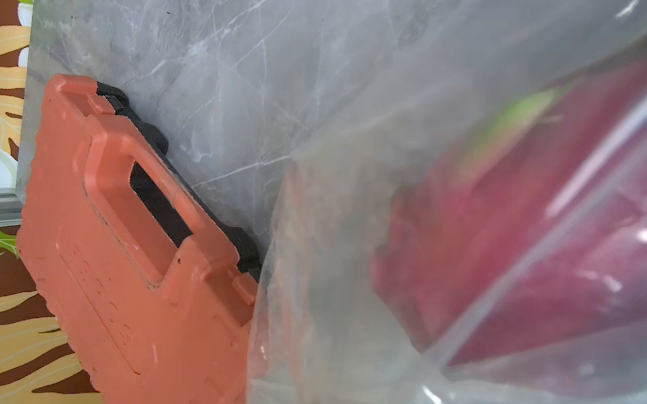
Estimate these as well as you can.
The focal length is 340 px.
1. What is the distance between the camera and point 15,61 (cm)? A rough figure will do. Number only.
43
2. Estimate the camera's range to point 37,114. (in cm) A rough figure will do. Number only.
41
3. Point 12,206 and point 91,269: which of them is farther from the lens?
point 12,206
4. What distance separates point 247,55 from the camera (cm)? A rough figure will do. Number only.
24
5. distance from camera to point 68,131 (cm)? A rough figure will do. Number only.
26
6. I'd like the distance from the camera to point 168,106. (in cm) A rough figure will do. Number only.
29
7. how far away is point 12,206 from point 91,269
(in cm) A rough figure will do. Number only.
33
